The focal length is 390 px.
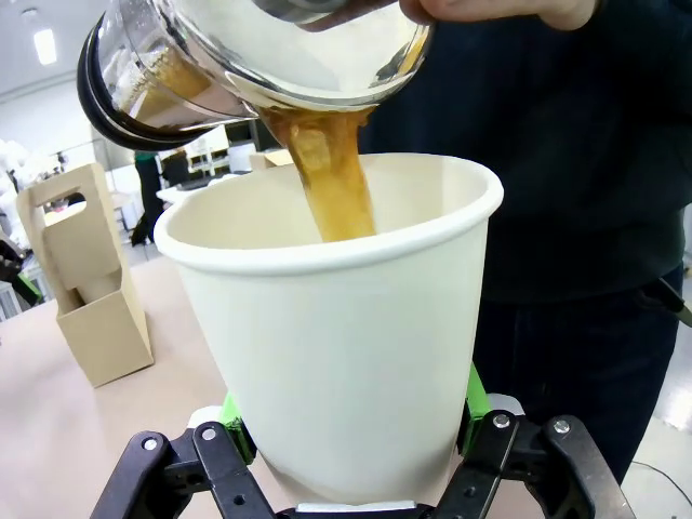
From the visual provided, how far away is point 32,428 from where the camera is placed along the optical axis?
29.4 centimetres

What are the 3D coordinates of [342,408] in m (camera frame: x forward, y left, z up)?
(0.079, 0.001, -0.029)

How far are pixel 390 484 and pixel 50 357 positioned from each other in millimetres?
542

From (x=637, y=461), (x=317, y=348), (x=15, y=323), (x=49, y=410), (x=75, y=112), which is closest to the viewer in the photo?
(x=317, y=348)

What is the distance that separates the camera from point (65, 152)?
182.83 inches

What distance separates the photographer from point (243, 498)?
76 mm

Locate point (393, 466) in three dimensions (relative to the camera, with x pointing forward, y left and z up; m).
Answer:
(0.093, -0.012, -0.050)

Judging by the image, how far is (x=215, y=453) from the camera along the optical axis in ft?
0.293

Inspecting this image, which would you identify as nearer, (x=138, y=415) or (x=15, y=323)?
(x=138, y=415)

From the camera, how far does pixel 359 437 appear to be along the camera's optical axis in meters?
0.084

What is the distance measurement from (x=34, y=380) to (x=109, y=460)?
232mm

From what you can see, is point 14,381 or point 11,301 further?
point 11,301

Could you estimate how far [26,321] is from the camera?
0.549m

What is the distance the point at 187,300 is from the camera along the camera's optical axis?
1.785 ft

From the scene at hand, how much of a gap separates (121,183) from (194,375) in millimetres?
6179

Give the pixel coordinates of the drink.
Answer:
(334,184)

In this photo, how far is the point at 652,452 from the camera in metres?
0.922

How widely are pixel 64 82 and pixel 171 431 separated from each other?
6404mm
